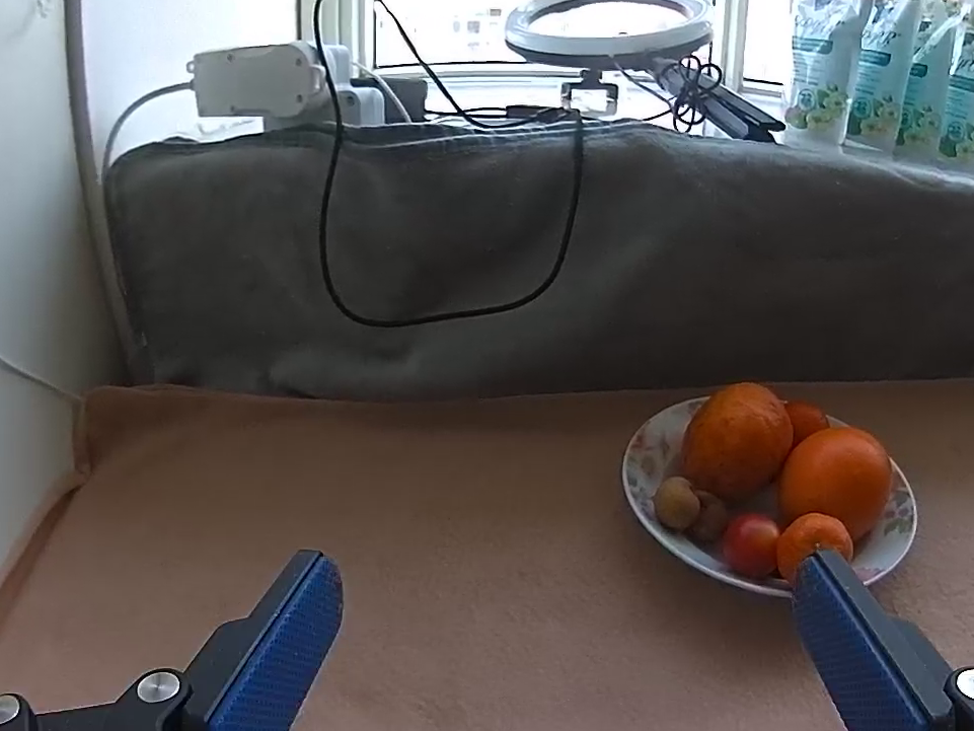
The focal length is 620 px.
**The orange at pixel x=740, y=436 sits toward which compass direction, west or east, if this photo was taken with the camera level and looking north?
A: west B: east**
B

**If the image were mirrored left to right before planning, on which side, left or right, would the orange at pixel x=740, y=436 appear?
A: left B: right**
A

